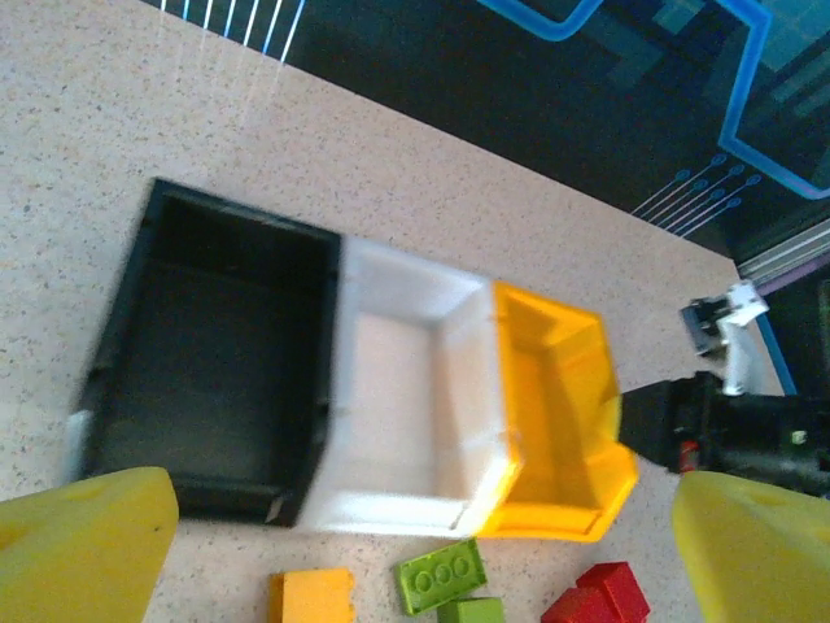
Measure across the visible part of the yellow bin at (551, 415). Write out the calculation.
Actual span ≈ 18.4 cm
Edges: (553, 539), (571, 306)
Span in pixels = √((571 - 553)² + (539 - 306)²) = 234 px
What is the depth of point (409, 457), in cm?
37.5
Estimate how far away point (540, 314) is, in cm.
42.9
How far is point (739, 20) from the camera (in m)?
0.477
